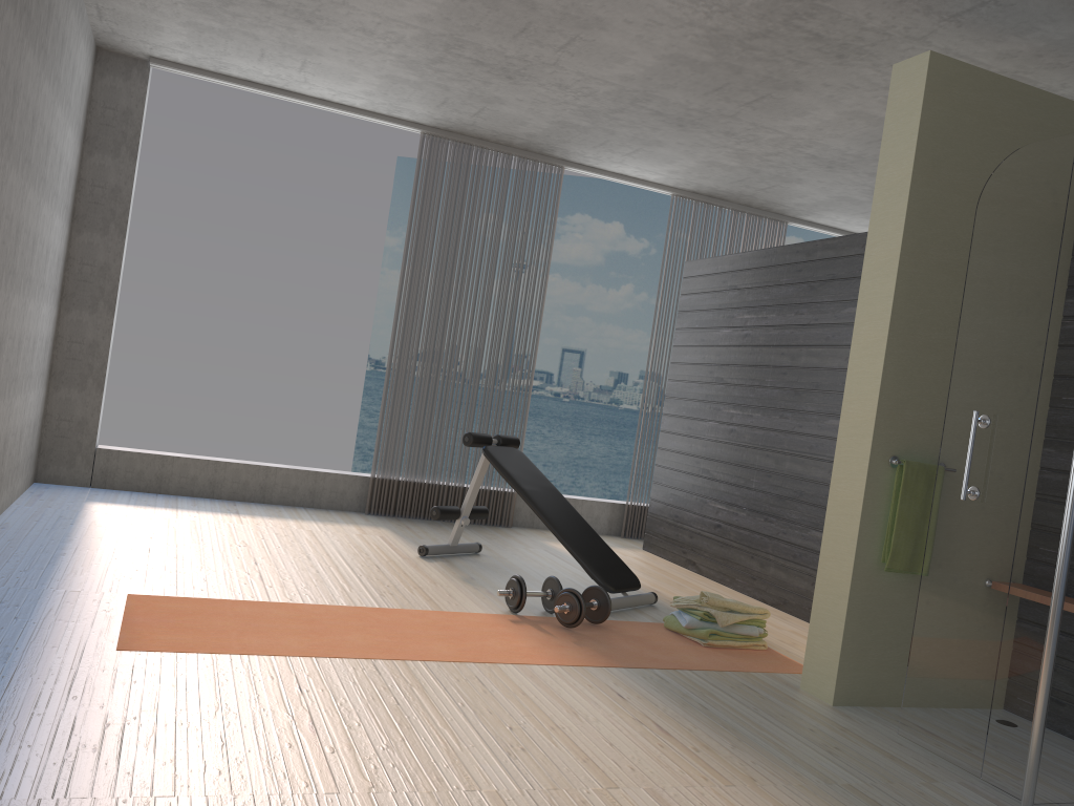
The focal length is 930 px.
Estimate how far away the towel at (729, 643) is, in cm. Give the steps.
Edge pixels: (686, 637), (765, 641)
Real size ≈ 37.1 cm
Apparent size = √((765 − 686)² + (641 − 637)²) = 79 px
Distance from the camera = focal length × real size / apparent size = 930 × 37.1 / 79 = 436.7 cm
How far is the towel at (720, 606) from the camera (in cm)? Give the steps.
Edge pixels: (674, 597), (765, 621)
Real size ≈ 44.2 cm
Apparent size = √((765 − 674)² + (621 − 597)²) = 94 px
Distance from the camera = focal length × real size / apparent size = 930 × 44.2 / 94 = 437.3 cm
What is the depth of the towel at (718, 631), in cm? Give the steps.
Edge pixels: (663, 622), (763, 638)
Real size ≈ 47.5 cm
Apparent size = √((763 − 663)² + (638 − 622)²) = 101 px
Distance from the camera = focal length × real size / apparent size = 930 × 47.5 / 101 = 437.4 cm
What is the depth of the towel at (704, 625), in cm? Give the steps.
Edge pixels: (670, 615), (759, 635)
Real size ≈ 43.0 cm
Apparent size = √((759 − 670)² + (635 − 615)²) = 91 px
Distance from the camera = focal length × real size / apparent size = 930 × 43.0 / 91 = 439.5 cm
